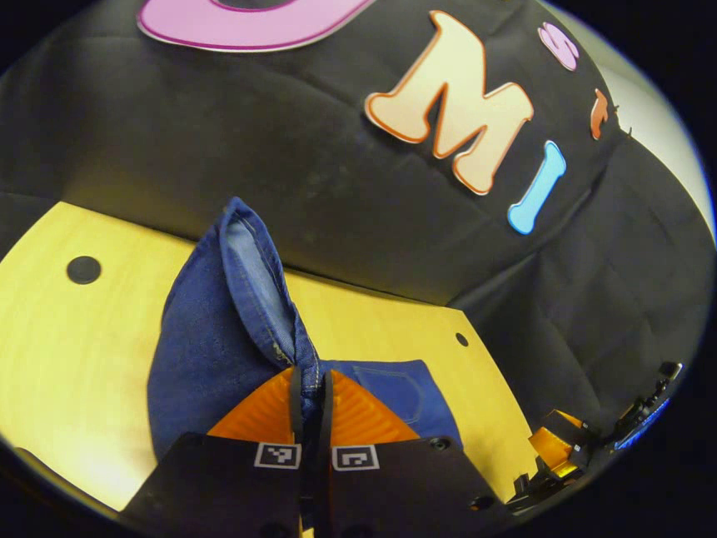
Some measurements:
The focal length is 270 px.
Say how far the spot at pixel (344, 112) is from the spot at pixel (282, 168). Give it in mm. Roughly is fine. 114
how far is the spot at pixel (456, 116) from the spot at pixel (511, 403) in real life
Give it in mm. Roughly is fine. 770
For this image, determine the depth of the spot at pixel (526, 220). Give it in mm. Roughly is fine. 566
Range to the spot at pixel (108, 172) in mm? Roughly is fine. 215
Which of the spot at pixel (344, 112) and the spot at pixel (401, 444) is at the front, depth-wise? spot at pixel (401, 444)
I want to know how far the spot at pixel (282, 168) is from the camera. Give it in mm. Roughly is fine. 306
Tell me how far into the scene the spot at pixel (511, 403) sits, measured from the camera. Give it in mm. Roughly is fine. 565
